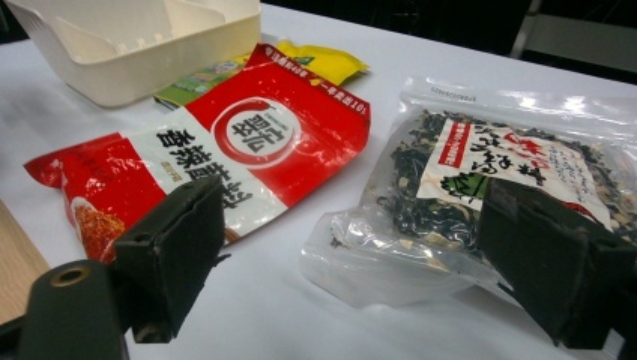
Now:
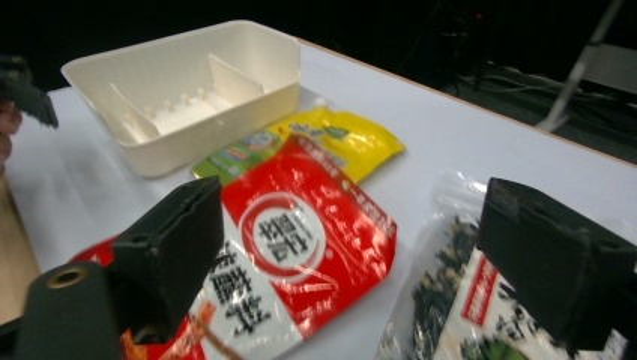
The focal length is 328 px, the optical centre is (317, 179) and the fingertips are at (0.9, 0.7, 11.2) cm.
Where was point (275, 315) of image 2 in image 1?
[256, 194]
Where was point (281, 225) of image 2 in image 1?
[255, 124]
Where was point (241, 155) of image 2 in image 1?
[207, 78]
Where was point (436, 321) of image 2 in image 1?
[416, 168]
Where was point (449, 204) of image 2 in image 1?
[418, 103]
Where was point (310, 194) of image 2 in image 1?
[281, 95]
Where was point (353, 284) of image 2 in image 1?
[332, 159]
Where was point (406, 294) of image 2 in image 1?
[384, 158]
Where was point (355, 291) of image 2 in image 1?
[333, 165]
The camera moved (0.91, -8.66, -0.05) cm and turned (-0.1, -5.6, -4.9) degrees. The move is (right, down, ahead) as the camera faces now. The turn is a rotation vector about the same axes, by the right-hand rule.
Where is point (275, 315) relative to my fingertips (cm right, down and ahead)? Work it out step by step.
In image 1: (256, 194)
Lens distortion: small
Corrected for the turn = (256, 194) rotated by (0.1, 5.6, 4.9) degrees = (288, 189)
Parallax in y = 189 − 315 = -126 px
Pixels from centre = 189 − 179 = 10 px
Depth = (focal length × move down − pixels from centre × move ahead) ÷ parallax = (328 × (-8.66) − 10 × (-0.05)) ÷ (-126) = (-2840.48 − (-0.5)) ÷ (-126) = -2839.98 ÷ (-126) = 22.5 cm
Right of the camera = (x − centre x) × depth ÷ focal length = (275 − 317) × 22.5 ÷ 328 = -2.9 cm
Down from the camera = (y − centre y) × depth ÷ focal length = (315 − 179) × 22.5 ÷ 328 = 9.3 cm
From the fingertips = (right, down, depth) − fingertips = (-2.9, 9.3, 22.5) − (0.9, 0.7, 11.2) = (-3.8, 8.6, 11.3) cm
Would the fingertips close on that exact spot? no
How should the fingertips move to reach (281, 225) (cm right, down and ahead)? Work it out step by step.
In image 1: (255, 124)
Lens distortion: small
Corrected for the turn = (255, 124) rotated by (0.1, 5.6, 4.9) degrees = (293, 120)
Parallax in y = 120 − 225 = -105 px
Pixels from centre = 120 − 179 = -59 px
Depth = (focal length × move down − pixels from centre × move ahead) ÷ parallax = (328 × (-8.66) − (-59) × (-0.05)) ÷ (-105) = (-2840.48 − 2.95) ÷ (-105) = -2843.43 ÷ (-105) = 27.1 cm
Right of the camera = (x − centre x) × depth ÷ focal length = (281 − 317) × 27.1 ÷ 328 = -3.0 cm
Down from the camera = (y − centre y) × depth ÷ focal length = (225 − 179) × 27.1 ÷ 328 = 3.8 cm
From the fingertips = (right, down, depth) − fingertips = (-3.0, 3.8, 27.1) − (0.9, 0.7, 11.2) = (-3.9, 3.1, 15.9) cm
Would the fingertips close on that exact spot? no
